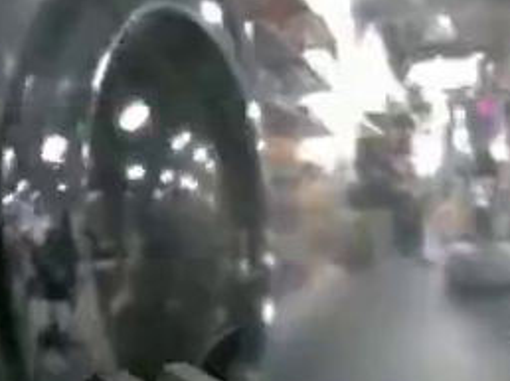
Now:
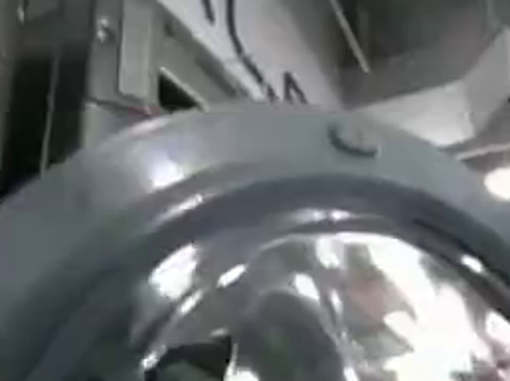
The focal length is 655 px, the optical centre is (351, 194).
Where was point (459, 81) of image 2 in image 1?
out of view
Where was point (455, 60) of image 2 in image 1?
out of view
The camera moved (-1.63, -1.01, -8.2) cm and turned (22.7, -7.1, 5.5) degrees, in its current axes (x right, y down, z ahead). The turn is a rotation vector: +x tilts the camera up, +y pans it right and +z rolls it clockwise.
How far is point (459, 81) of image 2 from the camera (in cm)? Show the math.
In image 1: out of view, so can't triangulate
Estimated depth ≈ 541.5 cm
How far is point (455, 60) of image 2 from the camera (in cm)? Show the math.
In image 1: out of view, so can't triangulate
Estimated depth ≈ 548.6 cm
